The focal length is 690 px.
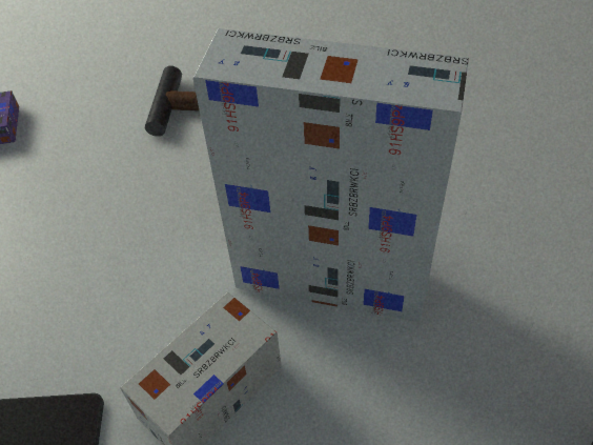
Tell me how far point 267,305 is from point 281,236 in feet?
0.37

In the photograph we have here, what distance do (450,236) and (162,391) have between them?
36.5cm

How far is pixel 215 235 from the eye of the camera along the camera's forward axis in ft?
2.60

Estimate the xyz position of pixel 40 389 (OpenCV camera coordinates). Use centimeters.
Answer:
(-25.4, 16.6, 68.3)

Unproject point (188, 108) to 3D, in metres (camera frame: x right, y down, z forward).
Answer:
(-0.143, -0.151, 0.909)

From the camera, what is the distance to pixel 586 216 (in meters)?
0.79

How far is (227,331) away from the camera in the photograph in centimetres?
63.3

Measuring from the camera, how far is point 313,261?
669 millimetres

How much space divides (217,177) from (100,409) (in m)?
0.26

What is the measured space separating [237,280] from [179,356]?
0.13 metres

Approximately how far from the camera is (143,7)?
42.14 inches

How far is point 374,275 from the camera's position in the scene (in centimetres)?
66.2

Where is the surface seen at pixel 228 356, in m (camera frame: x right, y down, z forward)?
(-0.061, 0.120, 0.618)

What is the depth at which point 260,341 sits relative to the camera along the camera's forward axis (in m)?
0.62

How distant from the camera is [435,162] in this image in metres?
0.52

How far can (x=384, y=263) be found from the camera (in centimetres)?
64.3
